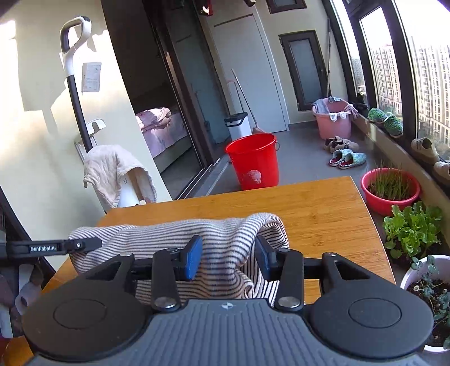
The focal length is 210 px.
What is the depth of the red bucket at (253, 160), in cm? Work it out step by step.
Physical size: about 28.7 cm
Opposite edges: (231, 163), (276, 157)
Size in the image = sqrt((276 - 231)^2 + (163 - 157)^2) = 45 px
Distance = focal length * physical size / size in the image = 210 * 28.7 / 45 = 133.9 cm
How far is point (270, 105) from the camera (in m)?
2.302
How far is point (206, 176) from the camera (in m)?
1.768
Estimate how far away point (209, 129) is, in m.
2.295
